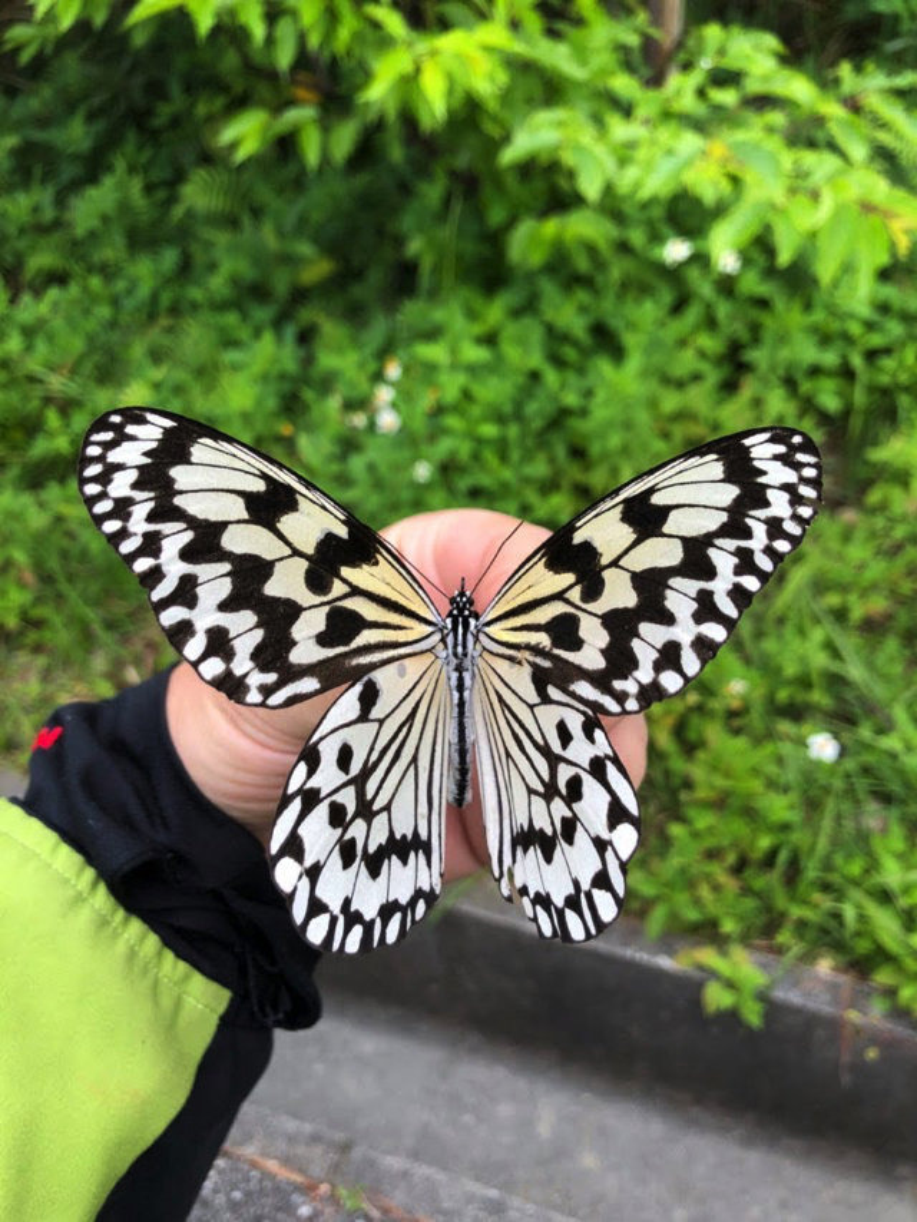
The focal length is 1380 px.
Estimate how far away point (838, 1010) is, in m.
0.326
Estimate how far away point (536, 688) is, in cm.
24.6
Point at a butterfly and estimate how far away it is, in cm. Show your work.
Position in the image: (446, 671)
Opposite edges: (165, 631), (692, 676)
Size in pixels = √((692 − 165)² + (676 − 631)²) = 529 px
Physical size ≈ 9.0 cm
Depth = focal length × physical size / size in pixels = 1380 × 9.0 / 529 = 23.5 cm
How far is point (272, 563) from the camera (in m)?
0.230
